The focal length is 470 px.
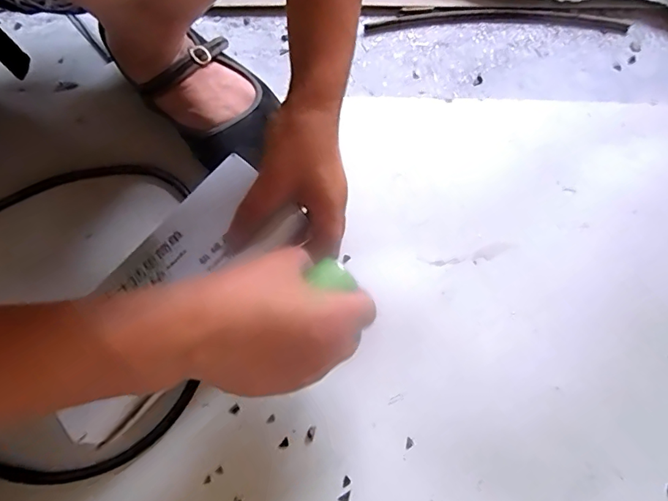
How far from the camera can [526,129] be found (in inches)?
18.58

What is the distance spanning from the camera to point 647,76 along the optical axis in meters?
0.49

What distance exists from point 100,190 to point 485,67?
1.388 ft

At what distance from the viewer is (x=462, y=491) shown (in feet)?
1.21

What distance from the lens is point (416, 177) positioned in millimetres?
467

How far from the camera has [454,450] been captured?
0.38m

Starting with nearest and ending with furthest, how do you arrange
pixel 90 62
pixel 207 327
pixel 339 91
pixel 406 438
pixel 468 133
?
pixel 207 327 < pixel 339 91 < pixel 406 438 < pixel 468 133 < pixel 90 62

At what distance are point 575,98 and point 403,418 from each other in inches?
14.86

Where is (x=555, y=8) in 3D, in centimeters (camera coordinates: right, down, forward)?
(26.1, -28.5, 52.0)

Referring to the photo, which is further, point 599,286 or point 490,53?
point 490,53

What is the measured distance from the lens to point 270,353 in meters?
0.26

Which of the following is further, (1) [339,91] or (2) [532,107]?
(2) [532,107]

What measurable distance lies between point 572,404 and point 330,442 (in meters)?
0.20

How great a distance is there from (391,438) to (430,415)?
36mm

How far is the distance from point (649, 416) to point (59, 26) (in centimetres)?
72.3

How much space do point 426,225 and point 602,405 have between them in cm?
21.0

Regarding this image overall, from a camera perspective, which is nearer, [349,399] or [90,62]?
[349,399]

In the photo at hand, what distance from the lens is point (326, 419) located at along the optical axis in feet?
1.27

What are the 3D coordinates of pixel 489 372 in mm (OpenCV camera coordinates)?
(132, 101, 396)

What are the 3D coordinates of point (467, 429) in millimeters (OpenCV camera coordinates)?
(108, 142, 382)

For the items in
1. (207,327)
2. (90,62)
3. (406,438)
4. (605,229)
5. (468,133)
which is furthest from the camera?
(90,62)

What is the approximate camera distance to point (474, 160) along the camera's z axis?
46.7 centimetres

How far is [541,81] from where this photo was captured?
497 mm
